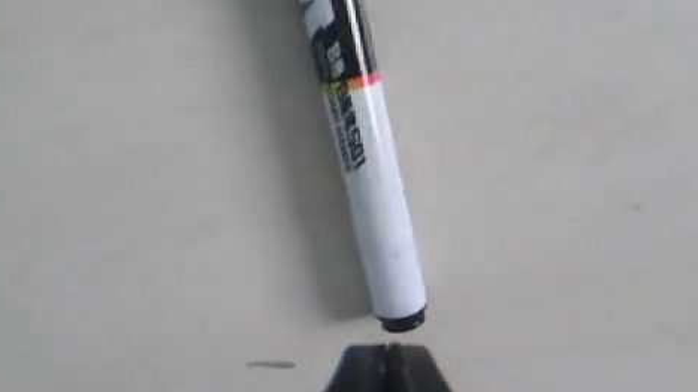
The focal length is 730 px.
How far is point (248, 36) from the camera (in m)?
0.18
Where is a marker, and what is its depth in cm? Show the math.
Location: (360, 133)
Edge pixels: (324, 108), (383, 95)
Span in the image = sqrt((383 - 324)^2 + (108 - 95)^2) = 60 px
True span ≈ 1.5 cm
Distance from the camera = focal length * true span / span in the image = 730 * 1.5 / 60 = 18.2 cm
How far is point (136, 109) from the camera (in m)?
0.18
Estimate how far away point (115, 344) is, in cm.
20.2
